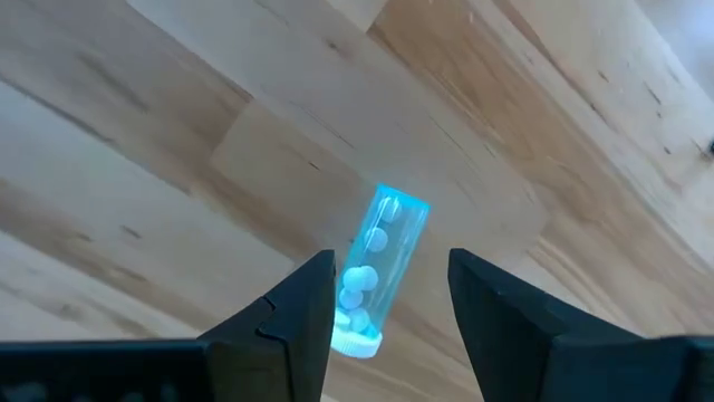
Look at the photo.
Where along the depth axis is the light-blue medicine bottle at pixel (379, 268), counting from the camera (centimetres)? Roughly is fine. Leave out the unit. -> 15
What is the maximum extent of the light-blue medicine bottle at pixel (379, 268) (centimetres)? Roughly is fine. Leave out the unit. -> 7
